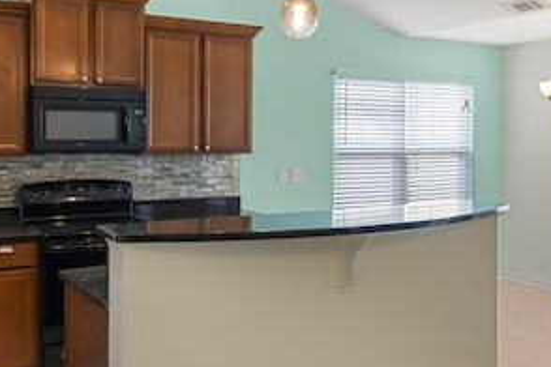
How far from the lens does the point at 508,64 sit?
6.80 metres

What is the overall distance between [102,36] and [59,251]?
4.71 feet

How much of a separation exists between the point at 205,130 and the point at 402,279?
232 cm

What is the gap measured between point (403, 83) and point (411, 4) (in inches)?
42.7

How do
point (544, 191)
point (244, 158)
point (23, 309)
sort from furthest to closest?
1. point (544, 191)
2. point (244, 158)
3. point (23, 309)

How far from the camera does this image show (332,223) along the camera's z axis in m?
2.28

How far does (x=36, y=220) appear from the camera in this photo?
13.3ft

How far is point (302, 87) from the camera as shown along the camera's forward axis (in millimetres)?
5430

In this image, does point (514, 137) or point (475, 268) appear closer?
point (475, 268)

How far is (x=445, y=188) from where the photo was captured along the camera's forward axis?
656 cm

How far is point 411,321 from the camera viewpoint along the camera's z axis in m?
2.76

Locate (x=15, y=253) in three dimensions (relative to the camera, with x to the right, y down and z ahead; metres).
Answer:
(-1.56, 0.42, 3.65)

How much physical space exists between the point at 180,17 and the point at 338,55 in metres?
1.60

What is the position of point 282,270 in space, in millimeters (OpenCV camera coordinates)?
(20, 320, 2338)

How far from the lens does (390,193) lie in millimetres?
6188

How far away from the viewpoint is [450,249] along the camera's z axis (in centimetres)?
289

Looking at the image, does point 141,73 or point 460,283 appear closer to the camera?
point 460,283

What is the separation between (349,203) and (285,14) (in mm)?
3503

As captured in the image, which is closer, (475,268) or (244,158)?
(475,268)

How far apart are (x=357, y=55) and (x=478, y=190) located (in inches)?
85.3

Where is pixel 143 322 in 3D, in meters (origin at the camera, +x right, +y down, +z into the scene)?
(-0.44, 0.45, 2.04)

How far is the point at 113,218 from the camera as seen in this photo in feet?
14.2

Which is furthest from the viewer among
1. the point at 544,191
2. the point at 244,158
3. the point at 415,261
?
the point at 544,191
